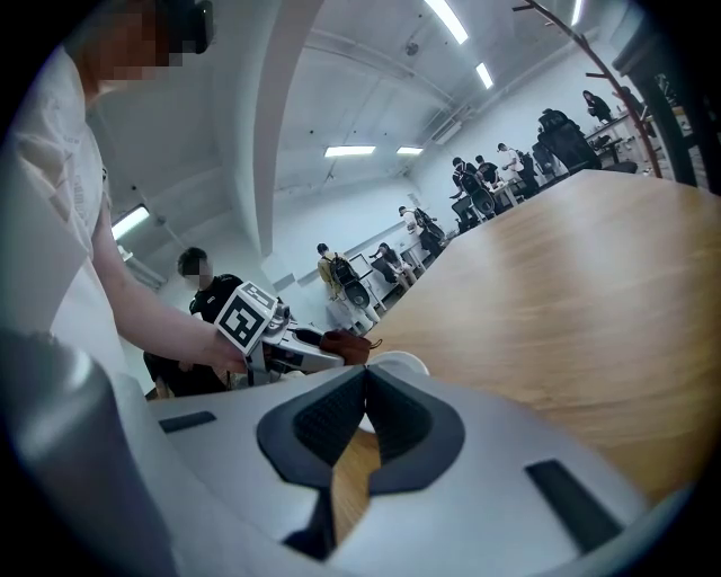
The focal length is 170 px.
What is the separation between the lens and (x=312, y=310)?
289.8cm

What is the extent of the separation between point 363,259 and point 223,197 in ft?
8.880

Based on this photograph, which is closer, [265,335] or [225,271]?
[265,335]

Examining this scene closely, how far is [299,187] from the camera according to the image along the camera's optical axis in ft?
9.868

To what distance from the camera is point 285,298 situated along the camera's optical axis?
2.683m

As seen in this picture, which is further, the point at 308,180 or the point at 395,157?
the point at 395,157

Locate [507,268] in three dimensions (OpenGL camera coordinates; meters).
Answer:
(0.321, 0.038, -0.311)

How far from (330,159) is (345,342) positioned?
3774mm

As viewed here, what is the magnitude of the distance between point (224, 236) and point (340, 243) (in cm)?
217.5

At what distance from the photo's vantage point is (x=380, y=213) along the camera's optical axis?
4086mm

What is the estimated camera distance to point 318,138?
7.577 ft

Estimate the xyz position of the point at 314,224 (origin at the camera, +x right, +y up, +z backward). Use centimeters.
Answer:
(-97.0, 122.8, -323.9)

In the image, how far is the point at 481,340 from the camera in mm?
209

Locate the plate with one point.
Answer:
[395, 363]

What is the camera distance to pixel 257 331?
7.54 inches

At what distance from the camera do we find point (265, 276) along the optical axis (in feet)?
8.601

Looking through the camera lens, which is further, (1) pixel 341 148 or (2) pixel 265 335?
(1) pixel 341 148

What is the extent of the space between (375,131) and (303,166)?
5.699 ft
